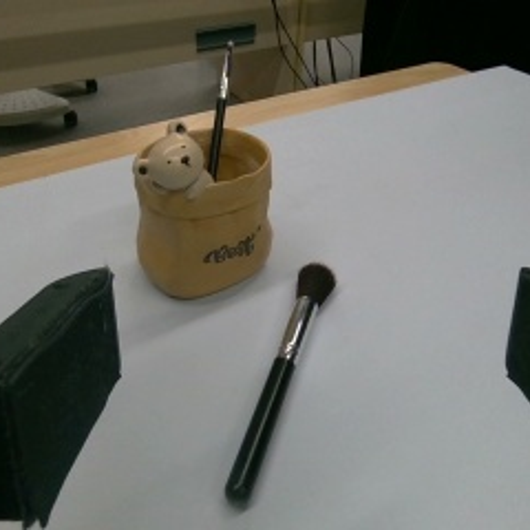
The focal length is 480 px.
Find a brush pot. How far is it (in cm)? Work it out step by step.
Position in the image: (206, 235)
Edges: (140, 213), (266, 213)
Size in the image = 266 - 140 = 126 px
Actual size ≈ 7.2 cm
Depth = focal length · actual size / size in the image = 480 · 7.2 / 126 = 27.4 cm
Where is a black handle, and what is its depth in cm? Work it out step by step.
Position in the image: (248, 462)
Edges: (234, 502), (284, 360)
Size in the image = √((284 - 234)² + (502 - 360)²) = 151 px
Actual size ≈ 7.1 cm
Depth = focal length · actual size / size in the image = 480 · 7.1 / 151 = 22.6 cm
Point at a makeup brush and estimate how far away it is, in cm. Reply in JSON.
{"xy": [316, 277], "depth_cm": 28.9}
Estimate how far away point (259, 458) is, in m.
0.209
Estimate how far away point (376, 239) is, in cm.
34.4
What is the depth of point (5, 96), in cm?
174.3
